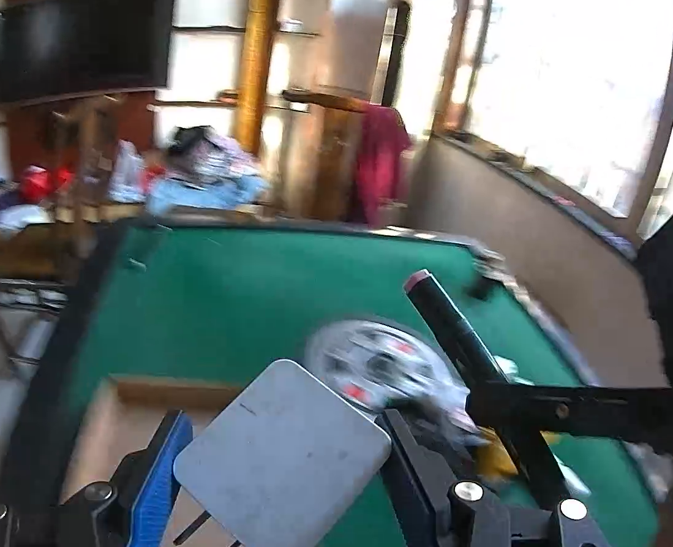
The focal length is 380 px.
the green table near <235, 298> vs the point at <352, 510> farther: green table near <235, 298>
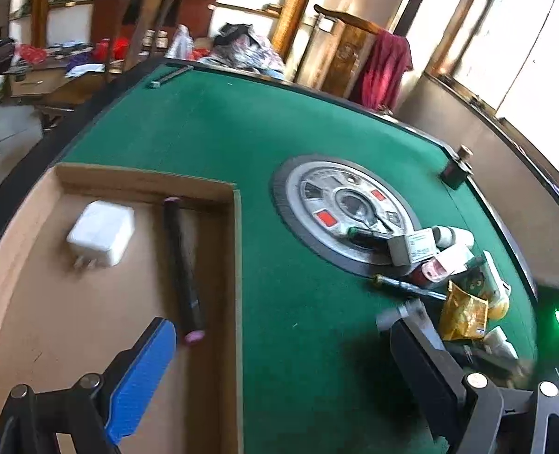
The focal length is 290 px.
the small dark box near <455, 172> vs the cardboard box near <234, 299> farther: small dark box
